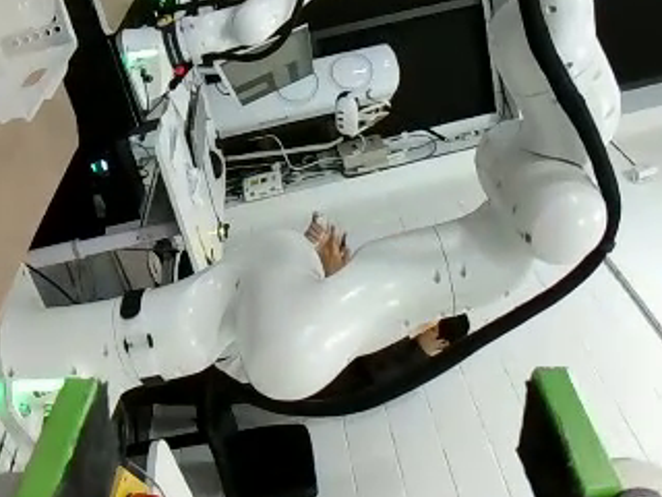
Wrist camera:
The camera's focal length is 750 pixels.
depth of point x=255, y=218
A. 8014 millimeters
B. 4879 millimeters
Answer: B
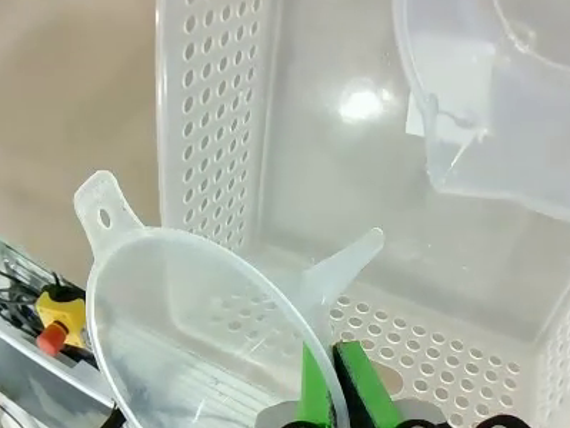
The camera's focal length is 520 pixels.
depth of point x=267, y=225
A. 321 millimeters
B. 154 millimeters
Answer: A
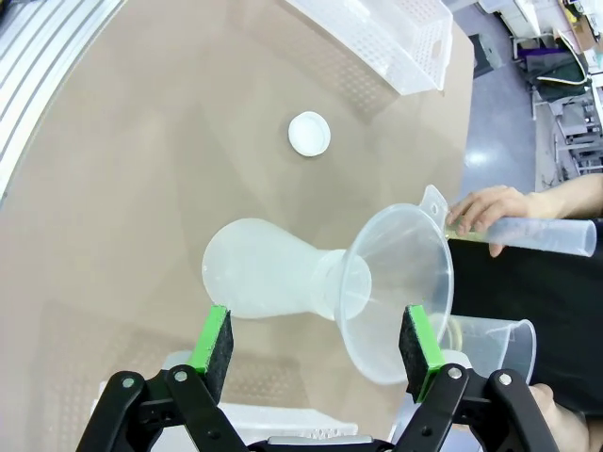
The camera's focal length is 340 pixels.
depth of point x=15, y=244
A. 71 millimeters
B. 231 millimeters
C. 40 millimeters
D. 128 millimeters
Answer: B
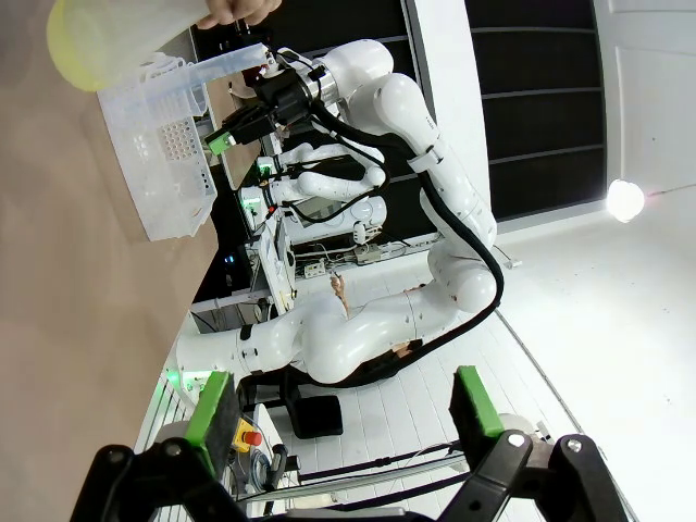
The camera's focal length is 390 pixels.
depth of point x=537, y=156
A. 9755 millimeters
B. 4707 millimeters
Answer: B
